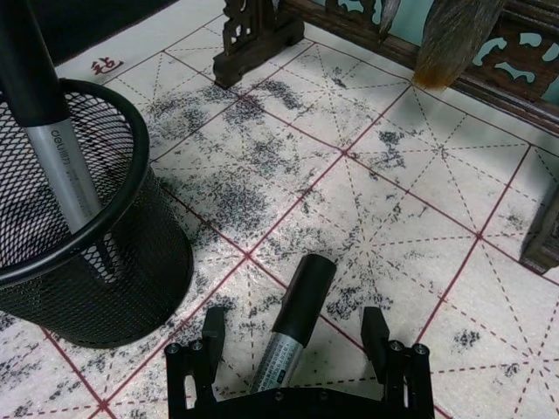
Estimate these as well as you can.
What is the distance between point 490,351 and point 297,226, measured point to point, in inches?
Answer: 4.7in
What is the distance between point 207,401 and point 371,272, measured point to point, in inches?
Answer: 4.4in
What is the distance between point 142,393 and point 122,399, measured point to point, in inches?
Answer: 0.4in
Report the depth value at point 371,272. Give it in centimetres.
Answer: 19.2cm
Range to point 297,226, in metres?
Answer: 0.208m
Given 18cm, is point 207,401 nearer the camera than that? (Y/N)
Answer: Y
